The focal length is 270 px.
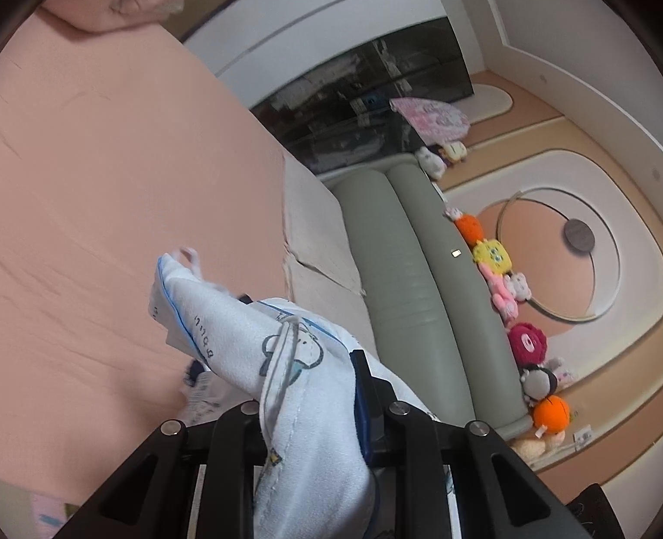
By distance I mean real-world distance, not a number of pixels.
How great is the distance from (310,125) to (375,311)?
5.403 feet

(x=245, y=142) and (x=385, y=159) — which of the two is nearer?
(x=245, y=142)

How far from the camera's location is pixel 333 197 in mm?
1387

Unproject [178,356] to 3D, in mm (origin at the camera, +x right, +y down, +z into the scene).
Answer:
(-235, 130, 344)

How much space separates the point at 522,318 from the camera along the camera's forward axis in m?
0.928

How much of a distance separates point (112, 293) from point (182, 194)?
289mm

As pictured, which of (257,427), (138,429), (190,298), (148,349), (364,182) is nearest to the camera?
(257,427)

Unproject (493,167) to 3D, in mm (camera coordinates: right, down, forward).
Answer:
(1007, -647, 1345)

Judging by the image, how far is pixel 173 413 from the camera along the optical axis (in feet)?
0.940

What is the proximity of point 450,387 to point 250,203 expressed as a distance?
35.43 inches

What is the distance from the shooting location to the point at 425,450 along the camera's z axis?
5.3 centimetres

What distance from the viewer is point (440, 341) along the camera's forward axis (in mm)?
906

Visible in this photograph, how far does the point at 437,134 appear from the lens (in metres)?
1.478

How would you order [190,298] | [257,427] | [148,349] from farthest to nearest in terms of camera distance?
[148,349] → [190,298] → [257,427]

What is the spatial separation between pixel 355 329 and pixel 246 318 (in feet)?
2.695

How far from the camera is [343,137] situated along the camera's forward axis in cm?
208.6

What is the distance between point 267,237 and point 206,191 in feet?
0.794

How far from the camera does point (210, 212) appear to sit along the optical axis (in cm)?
56.7

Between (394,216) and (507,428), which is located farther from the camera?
(394,216)

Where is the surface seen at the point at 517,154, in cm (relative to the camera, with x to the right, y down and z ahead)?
(121.1, -77.1, 130.1)

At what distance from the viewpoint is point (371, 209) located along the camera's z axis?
4.404ft

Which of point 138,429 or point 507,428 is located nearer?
point 138,429

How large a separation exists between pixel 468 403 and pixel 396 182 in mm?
1184
